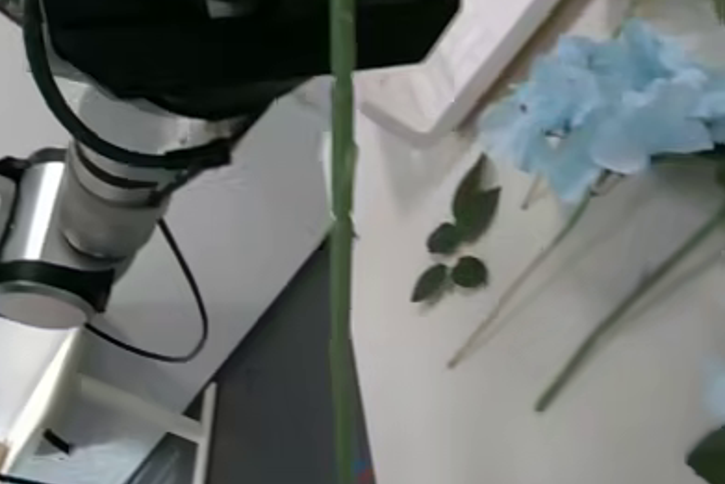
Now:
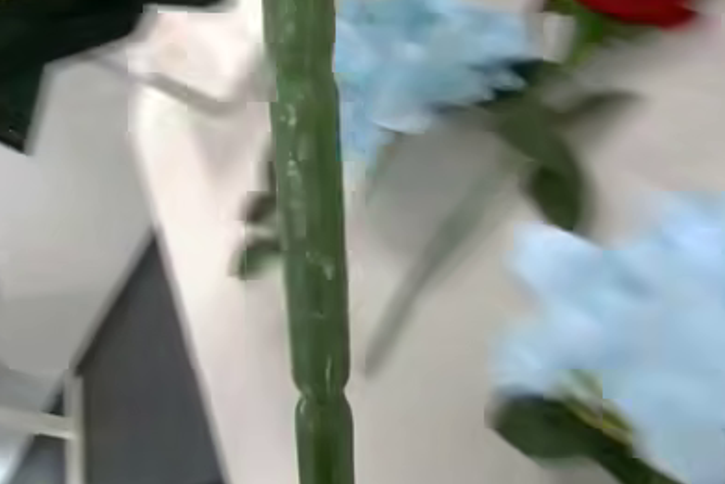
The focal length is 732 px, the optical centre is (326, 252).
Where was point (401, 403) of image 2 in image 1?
[572, 441]
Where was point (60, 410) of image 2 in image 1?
[195, 414]
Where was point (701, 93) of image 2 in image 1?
out of view
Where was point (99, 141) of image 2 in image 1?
[277, 167]
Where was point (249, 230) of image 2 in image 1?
[436, 259]
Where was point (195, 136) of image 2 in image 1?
[386, 165]
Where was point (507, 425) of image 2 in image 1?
[703, 462]
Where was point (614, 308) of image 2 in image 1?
out of view
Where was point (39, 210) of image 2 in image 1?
[212, 223]
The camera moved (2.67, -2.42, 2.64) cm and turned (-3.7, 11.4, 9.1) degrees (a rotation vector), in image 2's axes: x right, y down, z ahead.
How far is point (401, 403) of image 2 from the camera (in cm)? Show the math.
In image 1: (572, 441)
Lens distortion: small
Corrected for the turn = (572, 441) rotated by (3.7, -11.4, -9.1) degrees = (438, 356)
Disparity in y = 356 - 403 = -47 px
Pixels from centre = 356 - 252 = 104 px
Depth = (focal length × move down - pixels from centre × move ahead) / disparity = (732 × (-2.42) - 104 × 2.64) / (-47) = (-1771.44 - 274.56) / (-47) = -2046 / (-47) = 43.5 cm
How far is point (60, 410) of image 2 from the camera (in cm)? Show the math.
In image 1: (195, 414)
Lens distortion: small
Corrected for the turn = (195, 414) rotated by (3.7, -11.4, -9.1) degrees = (66, 404)
Disparity in x = 66 - 60 = 6 px, too small to triangulate
Depth ≈ 321.2 cm
